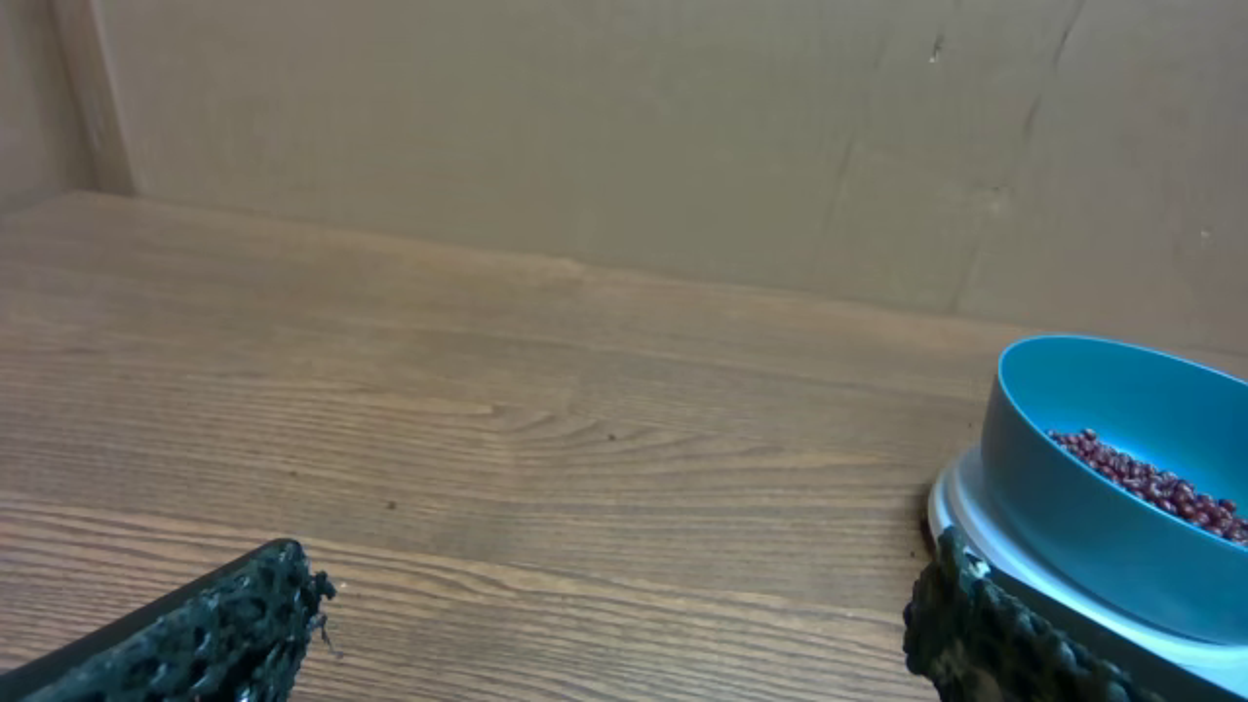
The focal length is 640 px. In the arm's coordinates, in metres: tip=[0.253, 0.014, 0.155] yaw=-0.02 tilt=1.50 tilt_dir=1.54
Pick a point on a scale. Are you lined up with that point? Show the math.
Scale: at (1215, 662)
Going straight down, the gripper lands: below the image
Gap right in the image: about 0.269 m
Gap up in the image: about 0.099 m
Image right, in the arm's axes = (cos(yaw), sin(yaw)) = (cos(-0.02), sin(-0.02)) = (1.000, -0.020)
Image up, in the arm's axes = (-sin(yaw), cos(yaw)) = (0.020, 1.000)
Move = gap right * image right + gap up * image up = 0.269 * (1.000, -0.020) + 0.099 * (0.020, 1.000) = (0.271, 0.094) m
Goal = tip + move = (0.253, 0.014) + (0.271, 0.094) = (0.524, 0.108) m
Distance to move = sqrt(0.271^2 + 0.094^2) = 0.287 m
Lined up (within 0.02 m)? 0.287 >= 0.02, so no
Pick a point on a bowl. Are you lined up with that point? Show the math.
Bowl: at (1163, 408)
Going straight down, the gripper lands: below the image
Gap right in the image: about 0.309 m
Gap up in the image: about 0.218 m
Image right, in the arm's axes = (cos(yaw), sin(yaw)) = (cos(-0.02), sin(-0.02)) = (1.000, -0.020)
Image up, in the arm's axes = (-sin(yaw), cos(yaw)) = (0.020, 1.000)
Move = gap right * image right + gap up * image up = 0.309 * (1.000, -0.020) + 0.218 * (0.020, 1.000) = (0.313, 0.212) m
Goal = tip + move = (0.253, 0.014) + (0.313, 0.212) = (0.566, 0.226) m
Distance to move = sqrt(0.313^2 + 0.212^2) = 0.378 m
Lined up (within 0.02 m)? 0.378 >= 0.02, so no
